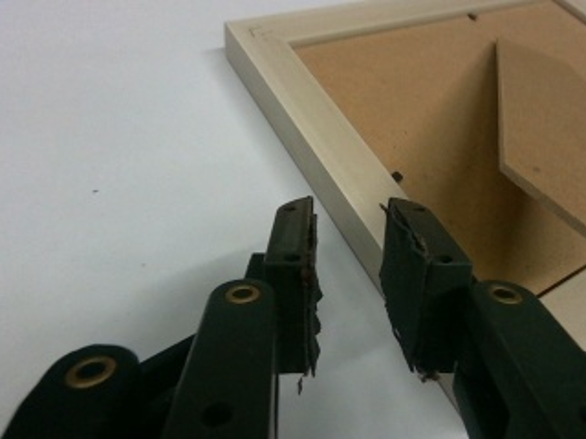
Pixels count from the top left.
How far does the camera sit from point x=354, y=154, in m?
0.158 m
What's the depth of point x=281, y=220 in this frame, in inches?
3.7 in
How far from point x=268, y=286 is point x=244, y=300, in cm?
0.6 cm
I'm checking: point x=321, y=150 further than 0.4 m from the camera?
no
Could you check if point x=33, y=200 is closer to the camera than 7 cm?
no
